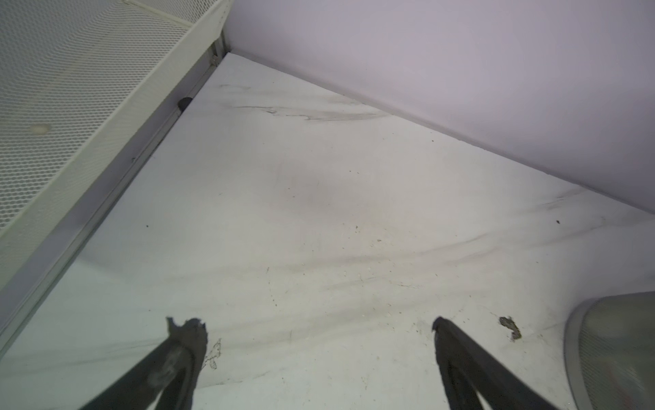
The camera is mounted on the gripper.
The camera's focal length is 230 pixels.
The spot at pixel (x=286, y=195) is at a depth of 32.1 cm.
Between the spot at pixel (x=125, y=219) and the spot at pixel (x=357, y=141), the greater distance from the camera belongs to the spot at pixel (x=357, y=141).
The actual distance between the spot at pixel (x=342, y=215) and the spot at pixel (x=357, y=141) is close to 12.6 cm.
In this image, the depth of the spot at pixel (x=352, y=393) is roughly 24.4 cm.
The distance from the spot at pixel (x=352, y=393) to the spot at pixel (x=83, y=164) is 29.9 cm.
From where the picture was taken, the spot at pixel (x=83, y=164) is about 14.9 cm away.
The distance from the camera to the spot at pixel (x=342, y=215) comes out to 32.3 cm.
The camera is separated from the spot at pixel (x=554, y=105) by 35.4 cm.
